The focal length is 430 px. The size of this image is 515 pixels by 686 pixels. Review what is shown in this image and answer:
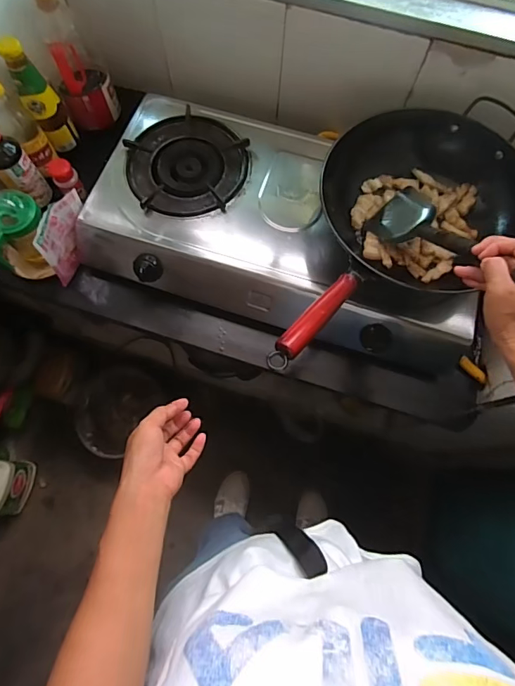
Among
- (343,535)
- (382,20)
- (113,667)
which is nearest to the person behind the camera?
(113,667)

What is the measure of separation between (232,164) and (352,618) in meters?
0.696

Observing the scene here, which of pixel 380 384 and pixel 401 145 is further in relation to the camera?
pixel 380 384

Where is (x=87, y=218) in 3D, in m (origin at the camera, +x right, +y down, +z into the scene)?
(-0.302, -0.227, 0.751)

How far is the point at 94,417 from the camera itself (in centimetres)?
122.5

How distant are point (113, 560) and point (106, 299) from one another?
646 millimetres

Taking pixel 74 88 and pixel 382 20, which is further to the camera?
pixel 74 88

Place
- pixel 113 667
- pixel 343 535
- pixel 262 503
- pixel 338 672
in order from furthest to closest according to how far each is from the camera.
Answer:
pixel 262 503, pixel 343 535, pixel 113 667, pixel 338 672

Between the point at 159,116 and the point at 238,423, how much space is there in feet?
2.882

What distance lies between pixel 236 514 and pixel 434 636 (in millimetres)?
1018

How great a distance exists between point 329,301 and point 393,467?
2.586ft

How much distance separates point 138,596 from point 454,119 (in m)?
0.781

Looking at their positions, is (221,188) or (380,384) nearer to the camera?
(221,188)

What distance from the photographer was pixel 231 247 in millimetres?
742

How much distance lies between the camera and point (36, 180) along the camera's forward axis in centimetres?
77.6

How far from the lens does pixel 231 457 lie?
1359 mm

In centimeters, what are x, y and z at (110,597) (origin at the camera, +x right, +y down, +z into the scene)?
(-12.8, 21.5, 41.7)

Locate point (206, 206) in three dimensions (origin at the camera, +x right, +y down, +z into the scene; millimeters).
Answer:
(-91, -250, 753)

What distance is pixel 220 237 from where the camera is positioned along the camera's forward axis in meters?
0.743

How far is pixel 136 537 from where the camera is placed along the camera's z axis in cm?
44.1

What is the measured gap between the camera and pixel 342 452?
1.299 m

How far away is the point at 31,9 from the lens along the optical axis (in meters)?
0.666

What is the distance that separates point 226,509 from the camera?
127.4cm
